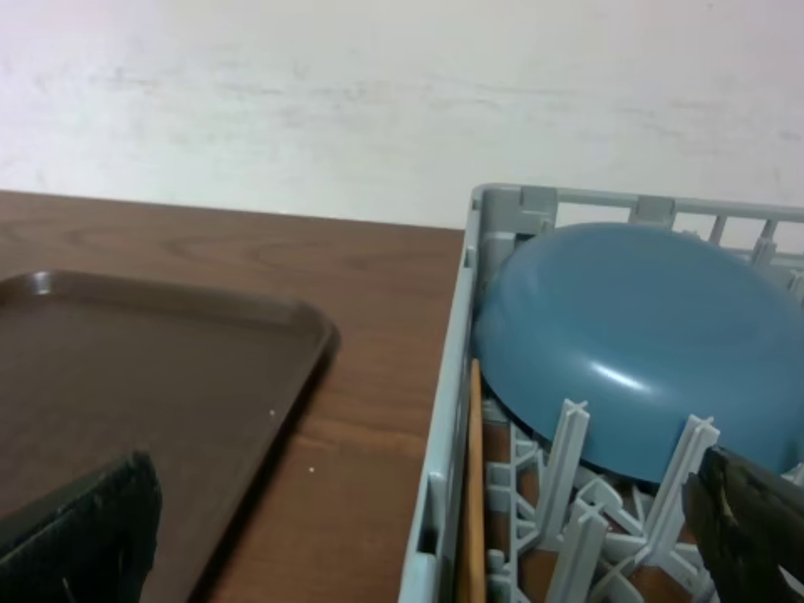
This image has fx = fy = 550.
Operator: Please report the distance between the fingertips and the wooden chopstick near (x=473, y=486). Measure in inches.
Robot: 6.5
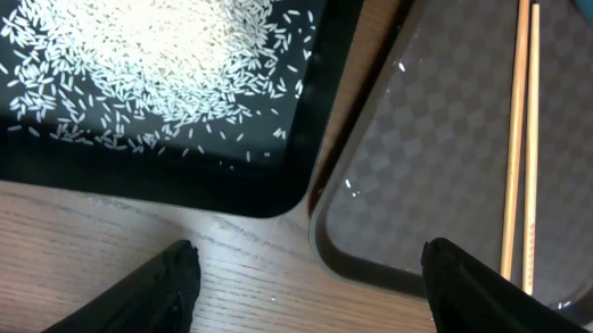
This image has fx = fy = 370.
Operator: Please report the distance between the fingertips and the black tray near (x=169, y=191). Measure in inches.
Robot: 5.3
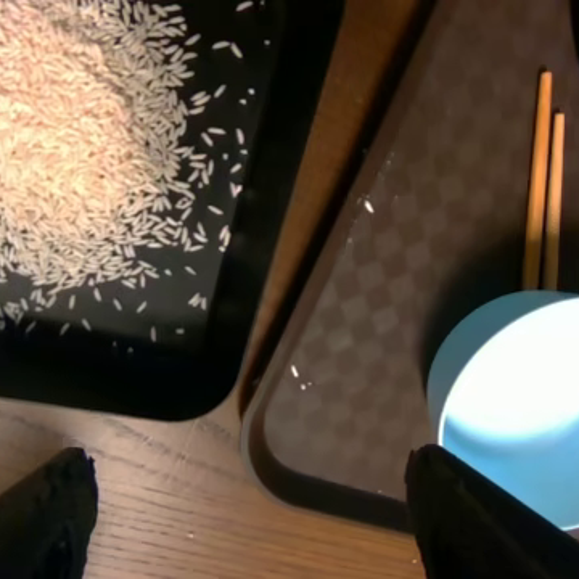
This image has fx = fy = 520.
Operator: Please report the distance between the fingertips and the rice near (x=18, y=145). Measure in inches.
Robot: 6.5
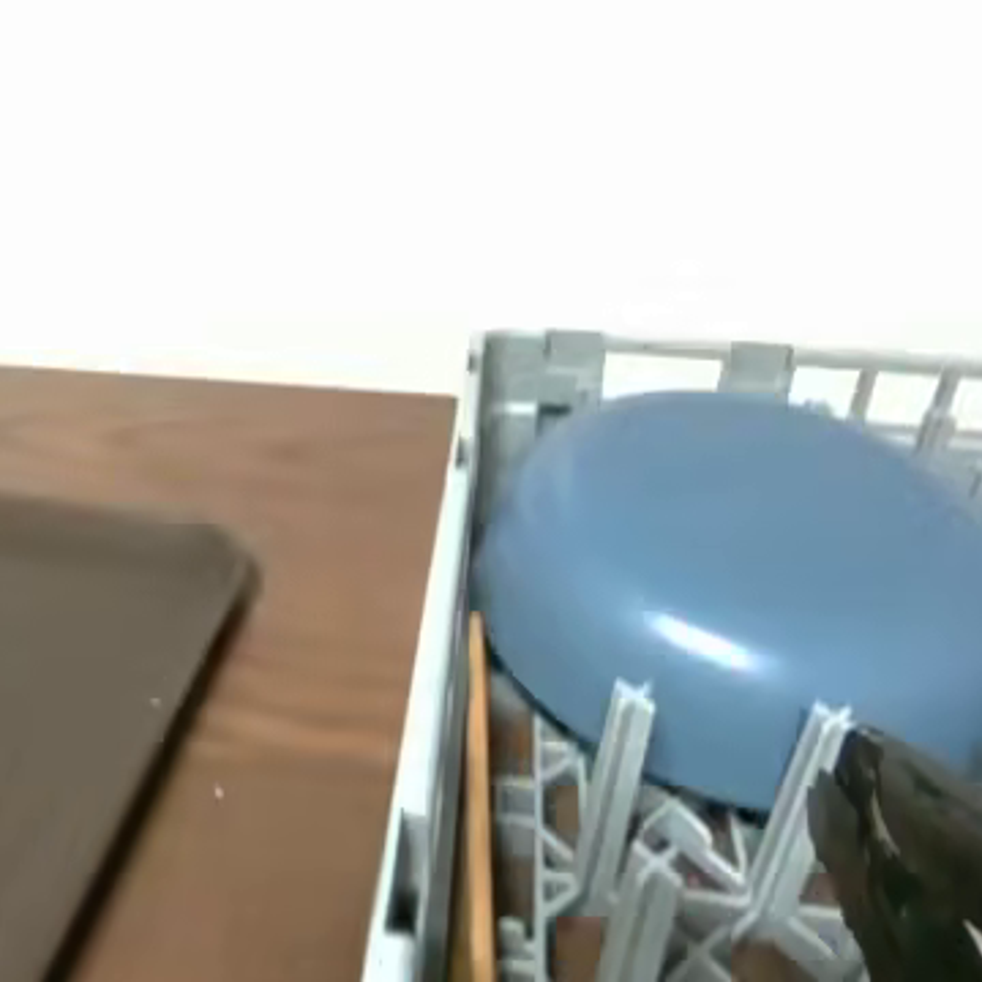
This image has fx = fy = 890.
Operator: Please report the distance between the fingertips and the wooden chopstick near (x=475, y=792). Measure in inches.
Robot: 7.2
